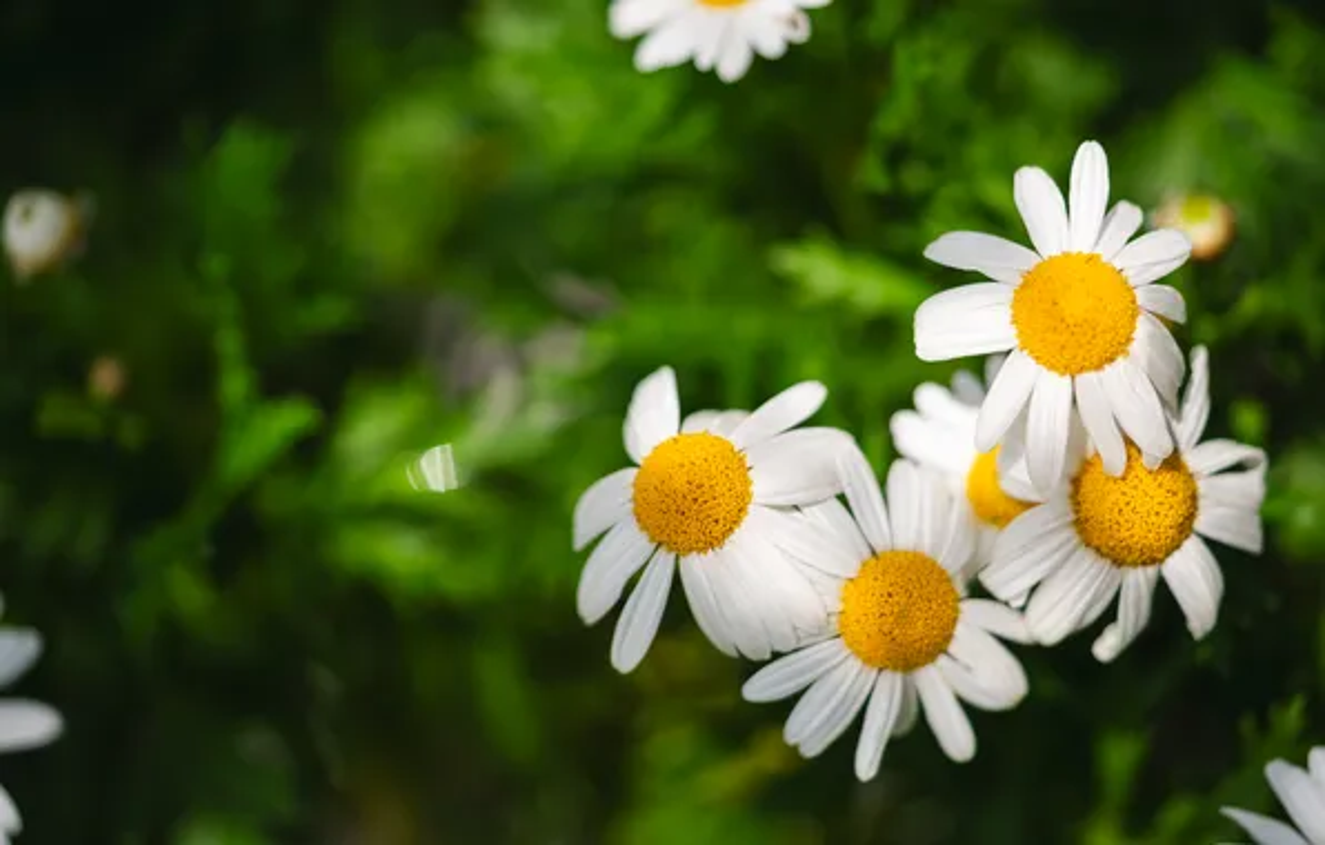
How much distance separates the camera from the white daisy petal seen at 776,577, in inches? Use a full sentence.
The range from the camera to the white daisy petal seen at 776,577 is 9.8 in.
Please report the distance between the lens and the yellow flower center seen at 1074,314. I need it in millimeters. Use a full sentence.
Along the camera's viewing axis, the yellow flower center seen at 1074,314 is 245 mm out.
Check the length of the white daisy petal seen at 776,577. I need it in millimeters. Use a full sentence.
Measured along its longest side, the white daisy petal seen at 776,577 is about 17 mm.
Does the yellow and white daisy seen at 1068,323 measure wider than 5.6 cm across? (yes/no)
No
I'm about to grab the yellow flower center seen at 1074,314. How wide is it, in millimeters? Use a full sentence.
The width of the yellow flower center seen at 1074,314 is 15 mm.
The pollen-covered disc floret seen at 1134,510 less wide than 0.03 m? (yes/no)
Yes
